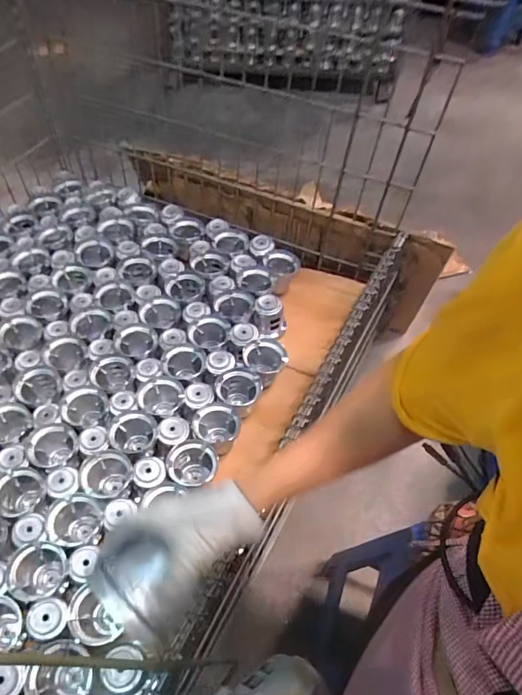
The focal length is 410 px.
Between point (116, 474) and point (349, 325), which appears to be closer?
point (116, 474)

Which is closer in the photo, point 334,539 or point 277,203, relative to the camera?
point 334,539

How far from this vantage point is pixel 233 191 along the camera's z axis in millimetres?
1120

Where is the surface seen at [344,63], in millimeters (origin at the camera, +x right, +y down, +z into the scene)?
(345, -1171, 2262)

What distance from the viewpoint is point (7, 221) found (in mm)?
1097

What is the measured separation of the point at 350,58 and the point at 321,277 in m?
1.535

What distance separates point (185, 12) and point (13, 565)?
2.211m

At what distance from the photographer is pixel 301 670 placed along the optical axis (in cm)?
29.5

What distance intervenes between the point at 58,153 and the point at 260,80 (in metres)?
1.299

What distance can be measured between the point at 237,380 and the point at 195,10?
1853 mm

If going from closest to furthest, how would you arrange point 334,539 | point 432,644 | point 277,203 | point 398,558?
point 432,644 → point 398,558 → point 334,539 → point 277,203

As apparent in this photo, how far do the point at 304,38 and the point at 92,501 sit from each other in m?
2.229

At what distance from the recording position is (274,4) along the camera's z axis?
214.0cm

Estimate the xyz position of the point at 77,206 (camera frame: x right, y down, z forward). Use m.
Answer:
(-0.473, -0.329, 1.142)

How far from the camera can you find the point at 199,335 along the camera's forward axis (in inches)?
36.49

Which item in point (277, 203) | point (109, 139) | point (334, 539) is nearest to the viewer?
point (334, 539)

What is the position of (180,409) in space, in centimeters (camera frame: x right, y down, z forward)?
(-15.9, 13.3, 80.0)

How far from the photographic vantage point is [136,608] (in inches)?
10.75

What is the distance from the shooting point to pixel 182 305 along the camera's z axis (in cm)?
96.2

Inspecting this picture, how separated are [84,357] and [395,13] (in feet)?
6.494

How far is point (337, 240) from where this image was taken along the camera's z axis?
109.2 cm

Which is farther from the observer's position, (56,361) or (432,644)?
(56,361)

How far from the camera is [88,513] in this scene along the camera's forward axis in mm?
657
